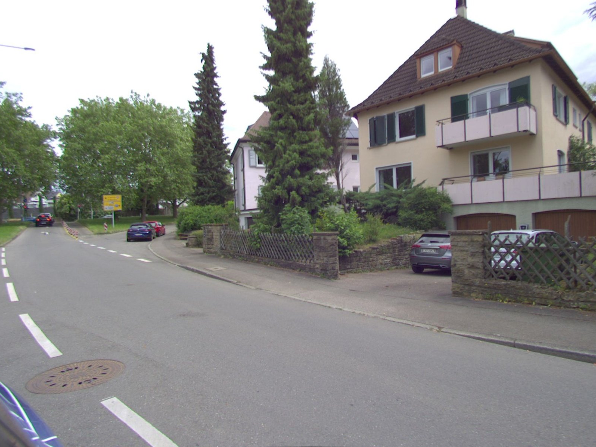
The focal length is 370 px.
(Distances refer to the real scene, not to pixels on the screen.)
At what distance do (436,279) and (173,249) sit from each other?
1552 cm

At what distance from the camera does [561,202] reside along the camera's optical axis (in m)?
13.3

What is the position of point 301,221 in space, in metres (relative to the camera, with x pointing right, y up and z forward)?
(0.15, 0.05, 12.84)

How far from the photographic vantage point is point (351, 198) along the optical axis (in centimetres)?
1931

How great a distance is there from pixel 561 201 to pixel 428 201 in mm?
4798

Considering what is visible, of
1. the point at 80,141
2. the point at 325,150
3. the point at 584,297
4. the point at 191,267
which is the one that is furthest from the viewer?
the point at 80,141

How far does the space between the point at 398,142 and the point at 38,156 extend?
51.6m

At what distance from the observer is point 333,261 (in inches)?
398

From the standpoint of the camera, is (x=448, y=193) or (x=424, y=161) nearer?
(x=448, y=193)

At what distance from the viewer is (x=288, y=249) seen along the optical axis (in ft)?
38.2

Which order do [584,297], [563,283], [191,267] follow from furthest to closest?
[191,267] → [563,283] → [584,297]

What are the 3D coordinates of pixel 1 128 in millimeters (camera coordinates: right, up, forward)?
(-35961, 11182, 46709)

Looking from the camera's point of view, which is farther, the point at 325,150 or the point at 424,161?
the point at 424,161

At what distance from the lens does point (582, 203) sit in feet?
42.2

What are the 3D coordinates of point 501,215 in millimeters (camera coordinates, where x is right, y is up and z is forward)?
(8521, 335, 15174)

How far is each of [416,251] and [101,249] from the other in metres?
19.6

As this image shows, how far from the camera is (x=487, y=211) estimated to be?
50.1 ft

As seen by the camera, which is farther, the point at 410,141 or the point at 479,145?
the point at 410,141

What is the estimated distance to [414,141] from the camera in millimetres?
19197

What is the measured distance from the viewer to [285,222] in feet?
43.4

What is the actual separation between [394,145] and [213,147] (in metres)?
19.2

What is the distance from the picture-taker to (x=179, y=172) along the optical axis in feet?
183

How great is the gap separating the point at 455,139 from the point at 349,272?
8.64 m
